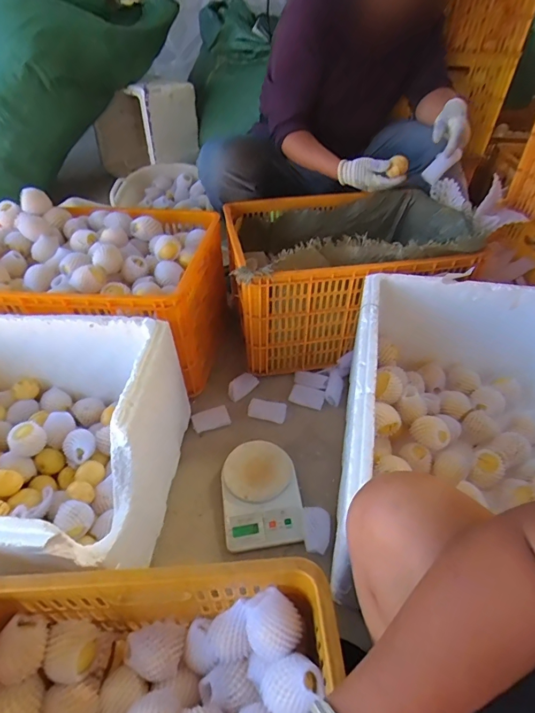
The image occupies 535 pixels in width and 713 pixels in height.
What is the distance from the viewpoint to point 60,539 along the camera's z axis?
1.750 feet

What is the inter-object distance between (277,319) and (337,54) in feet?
1.879

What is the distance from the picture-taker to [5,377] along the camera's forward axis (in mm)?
943

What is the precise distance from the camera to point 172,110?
5.466 feet

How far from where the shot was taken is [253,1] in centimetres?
198.1

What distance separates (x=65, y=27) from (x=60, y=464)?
1.398 metres

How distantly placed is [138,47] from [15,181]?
0.681 meters

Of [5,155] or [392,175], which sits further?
[5,155]

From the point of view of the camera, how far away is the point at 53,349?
34.40 inches

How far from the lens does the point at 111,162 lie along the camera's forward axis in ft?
6.593

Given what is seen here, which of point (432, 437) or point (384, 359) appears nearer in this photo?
point (432, 437)

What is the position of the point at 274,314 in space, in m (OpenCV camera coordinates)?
(0.017, -0.098, 0.977)

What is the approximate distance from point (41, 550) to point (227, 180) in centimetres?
94.0

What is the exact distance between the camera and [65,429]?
858 mm

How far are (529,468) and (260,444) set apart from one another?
53.0cm

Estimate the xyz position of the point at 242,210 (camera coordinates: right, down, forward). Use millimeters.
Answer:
(-73, -417, 1193)

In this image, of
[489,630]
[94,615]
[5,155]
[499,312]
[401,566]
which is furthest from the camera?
[5,155]

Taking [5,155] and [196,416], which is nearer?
[196,416]

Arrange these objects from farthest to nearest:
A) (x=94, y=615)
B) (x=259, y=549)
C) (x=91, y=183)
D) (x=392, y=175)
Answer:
(x=91, y=183) → (x=392, y=175) → (x=259, y=549) → (x=94, y=615)

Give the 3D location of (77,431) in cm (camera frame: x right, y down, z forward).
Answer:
(-37.9, 15.0, 83.3)

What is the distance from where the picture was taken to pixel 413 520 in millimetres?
384

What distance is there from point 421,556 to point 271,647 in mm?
220

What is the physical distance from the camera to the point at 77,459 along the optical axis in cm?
81.8
